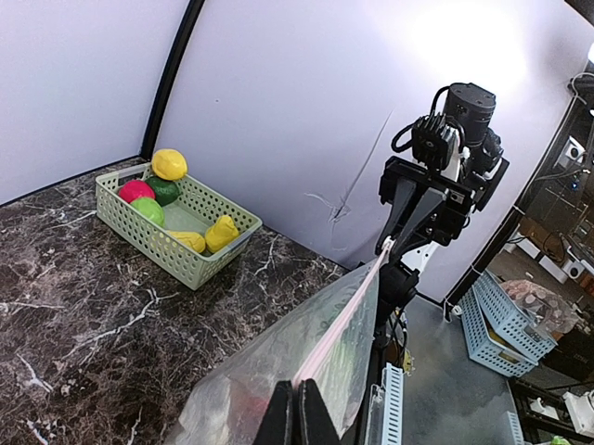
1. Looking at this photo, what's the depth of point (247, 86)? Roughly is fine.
Point (247, 86) sits about 78 centimetres away.
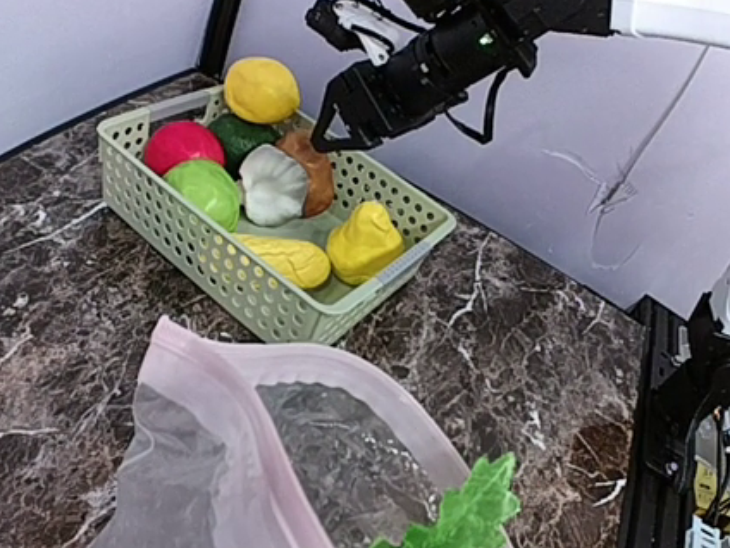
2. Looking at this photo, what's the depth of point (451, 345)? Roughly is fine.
Point (451, 345) sits about 56 centimetres away.
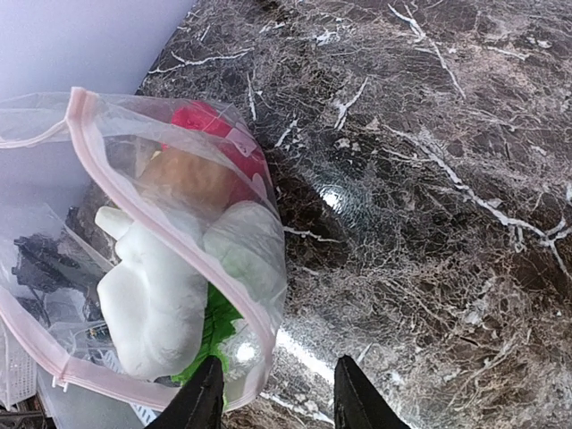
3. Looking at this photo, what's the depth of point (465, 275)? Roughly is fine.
Point (465, 275) sits about 21 centimetres away.
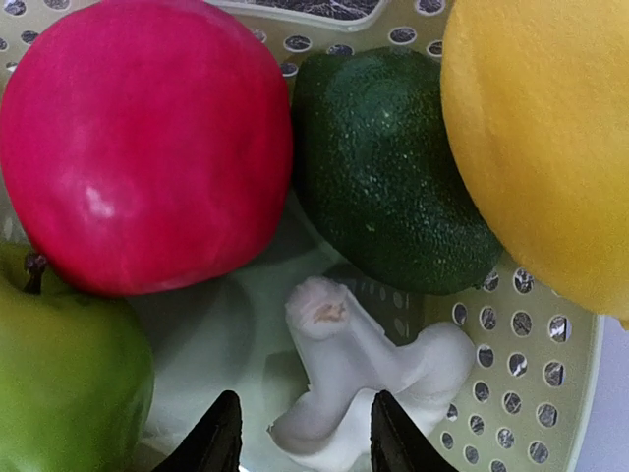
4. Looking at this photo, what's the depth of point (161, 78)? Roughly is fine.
Point (161, 78) sits about 5 centimetres away.
